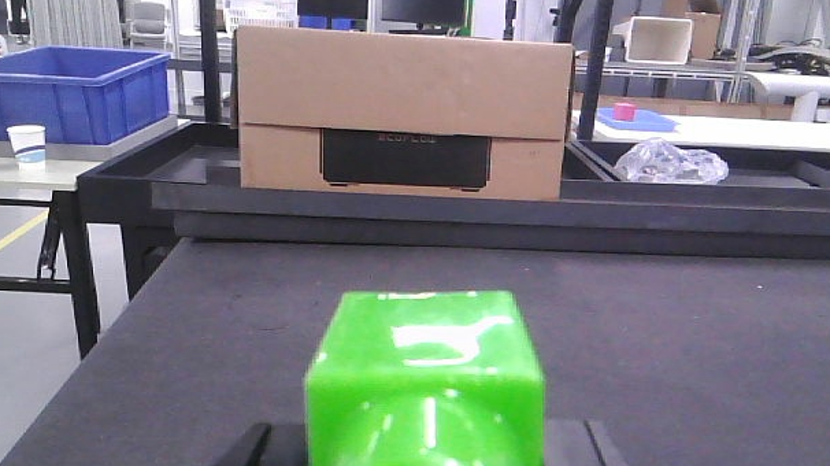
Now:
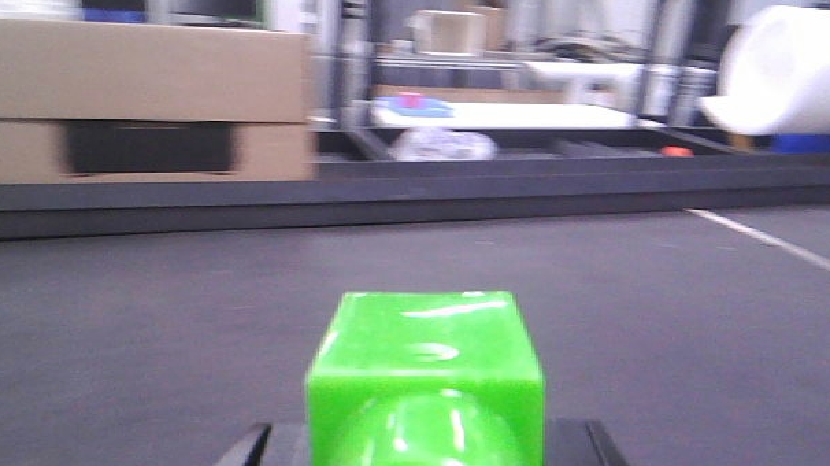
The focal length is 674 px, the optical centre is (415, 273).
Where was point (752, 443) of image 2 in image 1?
[745, 454]
